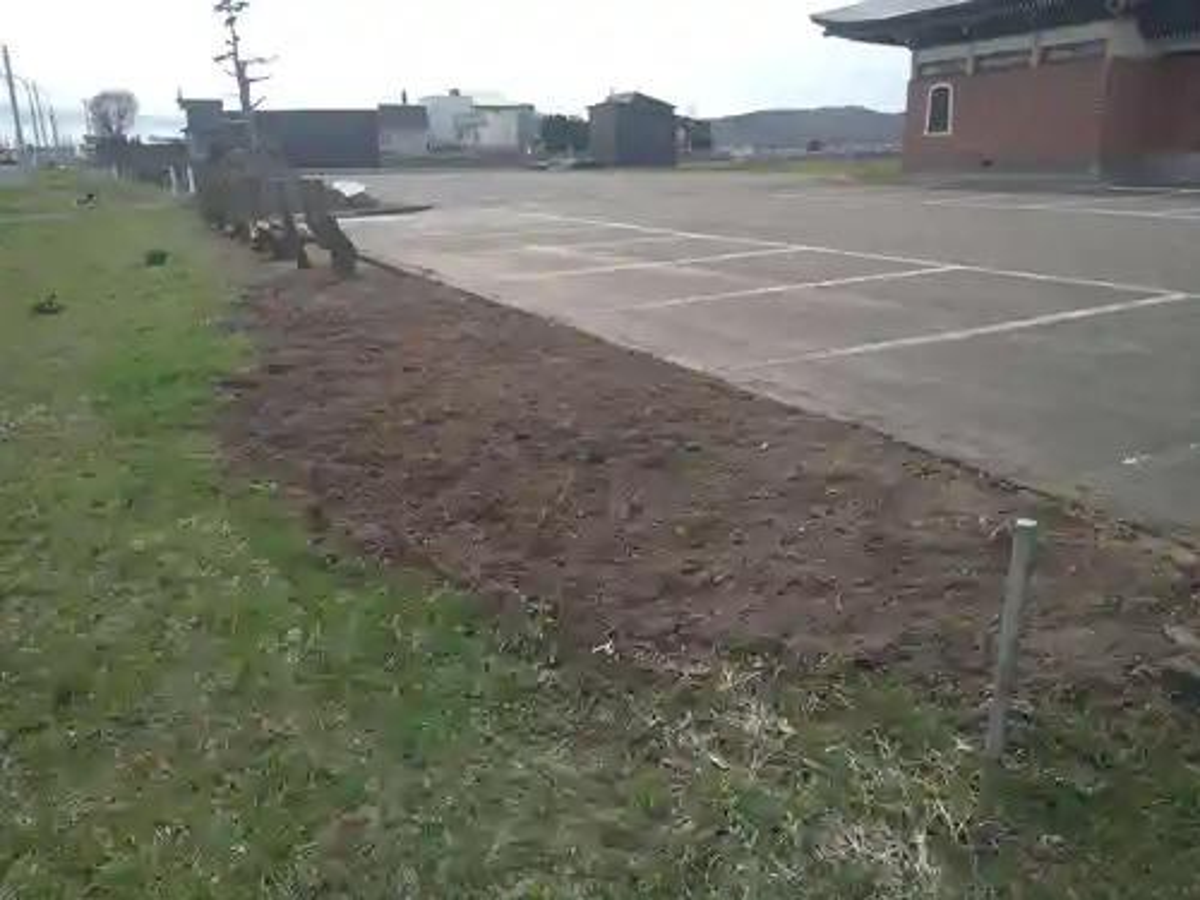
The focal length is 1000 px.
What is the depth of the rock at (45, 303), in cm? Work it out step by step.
Endpoints: (30, 307), (65, 307)
Real span ≈ 32.0 cm
Span in the image = 65 - 30 = 35 px
Depth = focal length × real span / span in the image = 1000 × 32.0 / 35 = 914.3 cm
